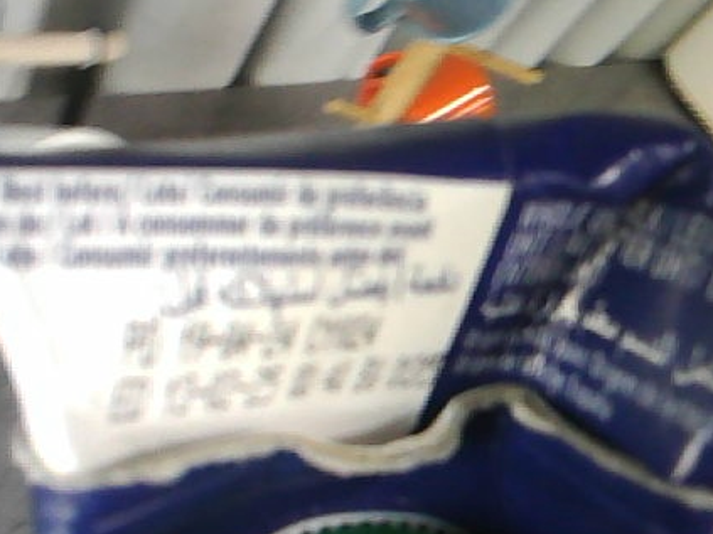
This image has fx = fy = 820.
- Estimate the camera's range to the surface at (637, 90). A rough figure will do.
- 42 inches.
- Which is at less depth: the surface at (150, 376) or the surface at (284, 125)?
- The surface at (150, 376).
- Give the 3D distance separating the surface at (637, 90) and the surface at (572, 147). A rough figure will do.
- 42 inches.
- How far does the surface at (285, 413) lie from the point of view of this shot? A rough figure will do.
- 3 inches.
